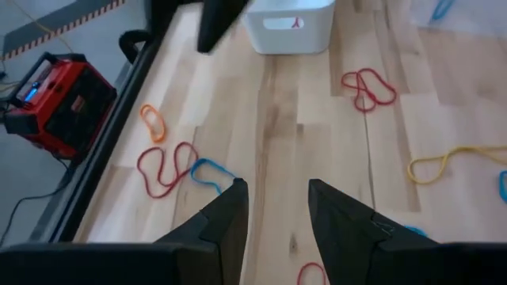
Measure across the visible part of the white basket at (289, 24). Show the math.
Physical size ≈ 12.3 cm
Edge pixels: (246, 27), (331, 27)
Size in the image = 331 − 246 = 85 px
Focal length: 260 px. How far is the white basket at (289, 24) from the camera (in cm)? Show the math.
Distance = focal length × physical size ÷ size in the image = 260 × 12.3 ÷ 85 = 37.6 cm
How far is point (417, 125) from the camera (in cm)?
30.7
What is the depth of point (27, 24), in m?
2.594
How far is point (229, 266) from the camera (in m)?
0.069
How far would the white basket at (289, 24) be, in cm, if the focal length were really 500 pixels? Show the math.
Distance = focal length × physical size ÷ size in the image = 500 × 12.3 ÷ 85 = 72.4 cm
